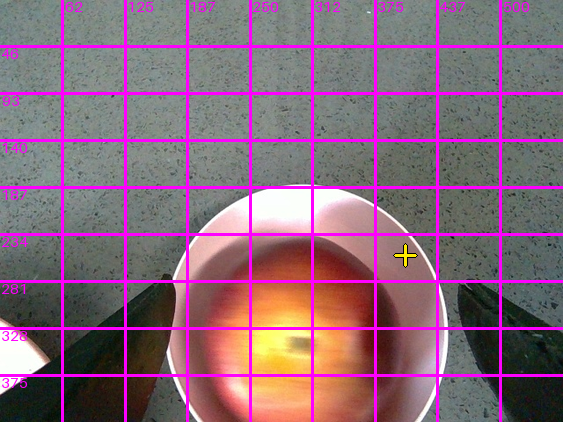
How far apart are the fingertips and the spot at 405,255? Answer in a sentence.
Right now, the spot at 405,255 is 7.3 centimeters from the gripper tips.
